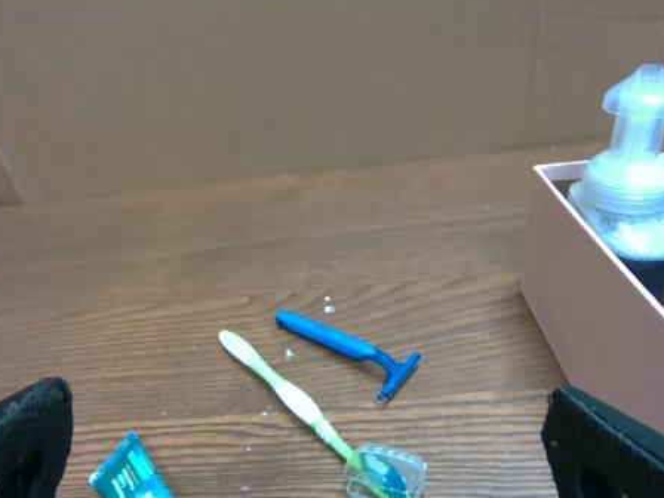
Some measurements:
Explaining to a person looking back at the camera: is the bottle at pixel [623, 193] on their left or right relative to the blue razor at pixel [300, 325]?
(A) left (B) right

(A) left

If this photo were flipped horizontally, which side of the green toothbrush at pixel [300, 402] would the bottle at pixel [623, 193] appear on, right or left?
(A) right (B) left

(B) left

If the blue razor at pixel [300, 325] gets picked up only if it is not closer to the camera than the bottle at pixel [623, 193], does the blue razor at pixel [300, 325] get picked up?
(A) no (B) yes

(B) yes

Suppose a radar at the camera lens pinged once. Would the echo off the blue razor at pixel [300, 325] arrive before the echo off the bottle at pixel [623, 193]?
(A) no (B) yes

(A) no

